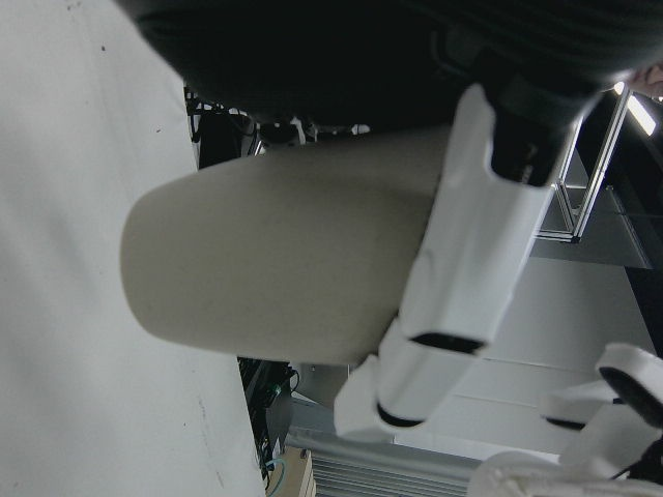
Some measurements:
Q: The spot at x=174, y=255 and the spot at x=125, y=172: which of them is farther from the lens?
A: the spot at x=125, y=172
Q: What's the distance from my viewpoint to the spot at x=78, y=164?
A: 39.3 cm
Q: What's the distance to the spot at x=160, y=445 from the camera position?
A: 57.9 cm
Q: Looking at this photo, what's the depth of the spot at x=497, y=93?
A: 7.4 cm
Q: is the spot at x=12, y=194 closer than 80 cm to the camera
A: yes
Q: Compute the depth of the spot at x=270, y=112 in camera coordinates.
A: 10.4 cm
Q: Give me the direct distance from the spot at x=78, y=164 to the spot at x=160, y=445.
A: 36.1 cm
